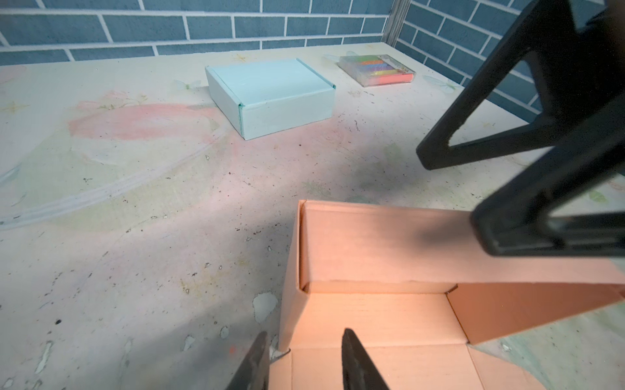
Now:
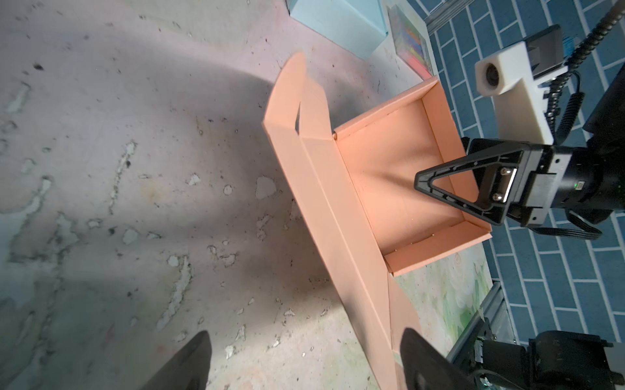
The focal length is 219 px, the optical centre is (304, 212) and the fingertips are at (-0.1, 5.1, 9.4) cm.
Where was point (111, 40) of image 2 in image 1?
[108, 264]
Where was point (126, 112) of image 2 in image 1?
[122, 315]
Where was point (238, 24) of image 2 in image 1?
[203, 179]
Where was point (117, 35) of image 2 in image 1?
[112, 257]
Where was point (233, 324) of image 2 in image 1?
out of view
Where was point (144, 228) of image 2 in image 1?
out of view
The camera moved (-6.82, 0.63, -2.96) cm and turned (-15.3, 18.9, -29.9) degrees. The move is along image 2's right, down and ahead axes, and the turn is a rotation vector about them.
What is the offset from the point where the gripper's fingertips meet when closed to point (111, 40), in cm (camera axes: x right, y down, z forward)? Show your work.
In image 1: (108, 264)
Lens distortion: small
Corrected for the turn = (108, 264) rotated by (15.3, -18.9, 29.9) degrees = (-83, 26)
Parallax in x = -83 - 111 = -194 px
Pixels from centre = -83 - 304 = -387 px
Depth = (focal length * move right - pixels from centre * move ahead) / parallax = (219 * (-6.82) - (-387) * (-2.96)) / (-194) = (-1493.58 - 1145.52) / (-194) = -2639.1 / (-194) = 13.6 cm
Right of the camera ≈ -11.9 cm
Down from the camera ≈ -10.0 cm
From the fingertips = (right, down, depth) - fingertips = (-11.9, -10.0, 13.6) - (-0.1, 5.1, 9.4) = (-11.8, -15.1, 4.2) cm
If I closed now, would that point be between the fingertips? no
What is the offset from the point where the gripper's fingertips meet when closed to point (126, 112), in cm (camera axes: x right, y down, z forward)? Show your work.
In image 1: (122, 315)
Lens distortion: small
Corrected for the turn = (122, 315) rotated by (15.3, -18.9, 29.9) degrees = (-70, 114)
Parallax in x = -70 - 126 = -196 px
Pixels from centre = -70 - 304 = -374 px
Depth = (focal length * move right - pixels from centre * move ahead) / parallax = (219 * (-6.82) - (-374) * (-2.96)) / (-196) = (-1493.58 - 1107.04) / (-196) = -2600.62 / (-196) = 13.3 cm
Right of the camera ≈ -10.8 cm
Down from the camera ≈ -5.7 cm
From the fingertips = (right, down, depth) - fingertips = (-10.8, -5.7, 13.3) - (-0.1, 5.1, 9.4) = (-10.7, -10.8, 3.9) cm
If I closed now, would that point be between the fingertips? no
